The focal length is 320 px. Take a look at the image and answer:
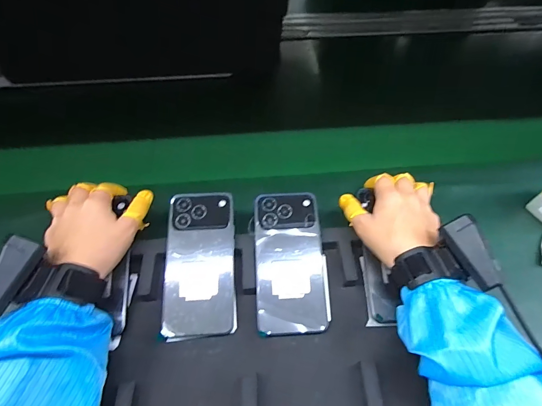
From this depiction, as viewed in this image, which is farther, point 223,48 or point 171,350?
point 223,48

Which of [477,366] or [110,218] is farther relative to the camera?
[110,218]

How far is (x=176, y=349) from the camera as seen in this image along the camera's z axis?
34.2cm

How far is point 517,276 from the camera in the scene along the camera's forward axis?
390 mm

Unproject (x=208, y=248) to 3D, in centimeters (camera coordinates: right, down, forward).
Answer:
(-7.1, 5.3, 37.4)

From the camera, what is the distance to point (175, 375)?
0.33m

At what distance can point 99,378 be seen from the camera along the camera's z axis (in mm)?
287

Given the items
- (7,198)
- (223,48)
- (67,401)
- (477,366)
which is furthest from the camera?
(223,48)

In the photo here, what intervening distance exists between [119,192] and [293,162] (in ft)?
0.87

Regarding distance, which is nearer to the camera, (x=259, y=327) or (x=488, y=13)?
(x=259, y=327)

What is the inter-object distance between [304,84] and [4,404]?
0.73m

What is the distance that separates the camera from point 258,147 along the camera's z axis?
52.2 cm

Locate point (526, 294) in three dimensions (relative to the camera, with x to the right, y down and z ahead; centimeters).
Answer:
(31.3, 11.2, 38.1)

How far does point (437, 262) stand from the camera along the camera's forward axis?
30.6 cm

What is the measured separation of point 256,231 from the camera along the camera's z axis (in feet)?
1.26

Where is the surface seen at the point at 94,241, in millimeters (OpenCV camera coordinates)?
(-181, 40, 340)

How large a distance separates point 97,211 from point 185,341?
169mm

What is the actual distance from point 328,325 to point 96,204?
284 mm

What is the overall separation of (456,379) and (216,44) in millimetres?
674

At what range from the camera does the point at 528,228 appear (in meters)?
0.42

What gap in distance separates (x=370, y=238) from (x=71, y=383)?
0.31 m

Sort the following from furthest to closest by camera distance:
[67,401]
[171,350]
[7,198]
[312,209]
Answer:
1. [7,198]
2. [312,209]
3. [171,350]
4. [67,401]

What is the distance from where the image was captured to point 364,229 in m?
0.36
